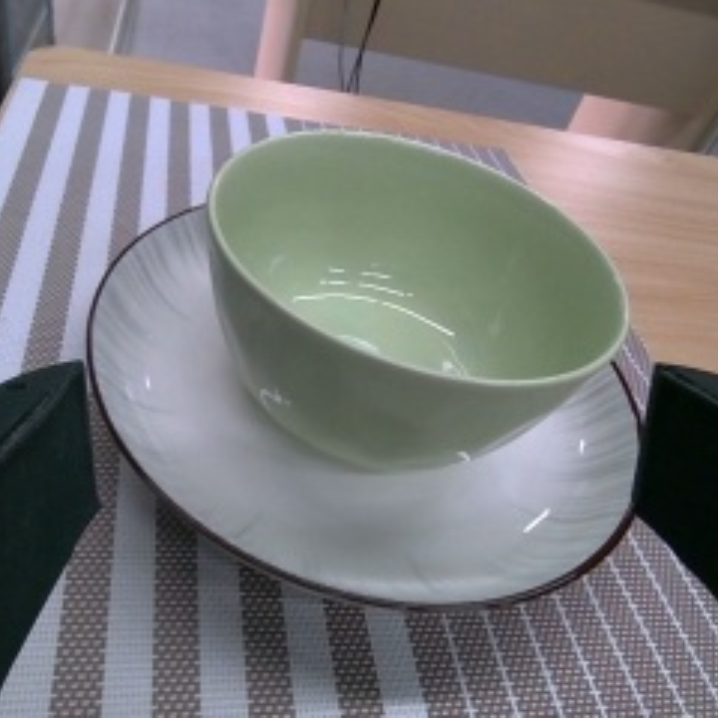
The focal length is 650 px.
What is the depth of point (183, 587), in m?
0.172
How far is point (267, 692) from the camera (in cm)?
15.8
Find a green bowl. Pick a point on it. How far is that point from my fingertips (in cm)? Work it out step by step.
Where the fingertips would meet: pixel (363, 402), depth ≈ 11.4 cm
Green bowl: pixel (414, 291), depth ≈ 25.2 cm
Forward = object depth - fingertip depth = 25.2 - 11.4 = 13.8 cm
Right of the fingertips ≈ 3.1 cm
Down from the fingertips ≈ -3.4 cm
Distance = √(forward² + right² + down²) = √(13.8² + 3.1² + (-3.4)²) = 14.5 cm
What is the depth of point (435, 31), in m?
1.502
